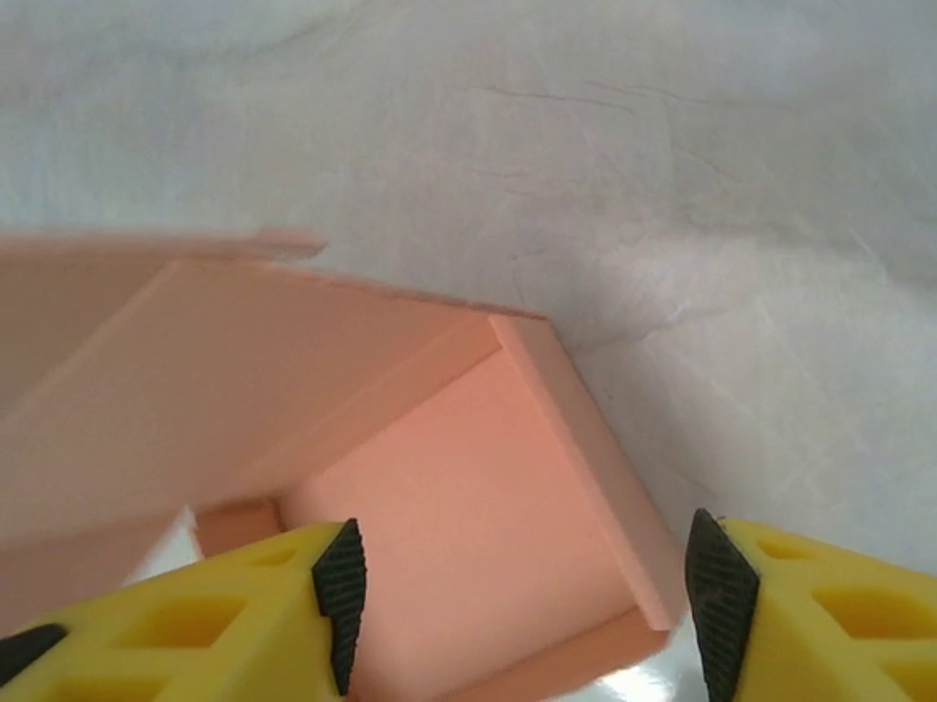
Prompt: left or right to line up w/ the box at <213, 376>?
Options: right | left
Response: left

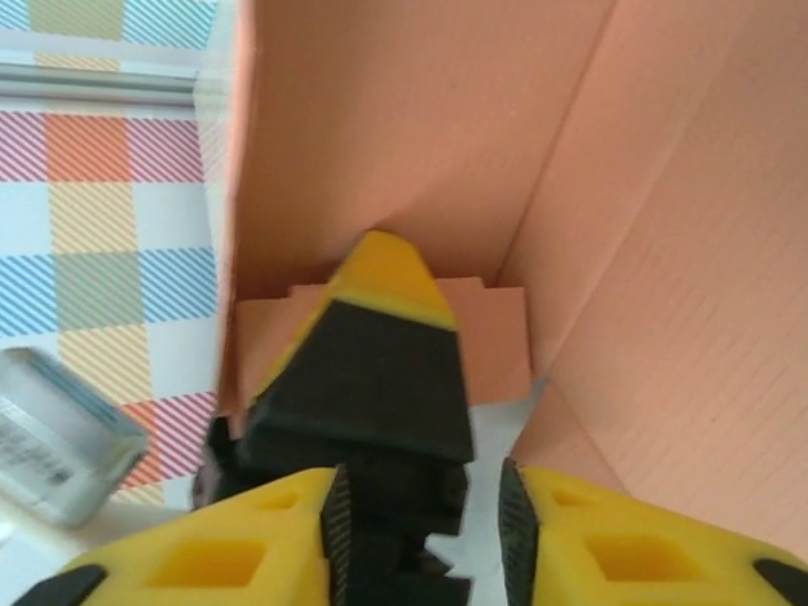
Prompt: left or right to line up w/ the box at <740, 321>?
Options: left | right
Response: right

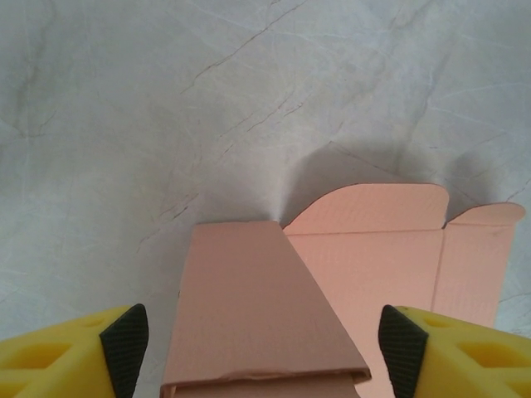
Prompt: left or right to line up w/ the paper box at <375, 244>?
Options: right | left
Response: right

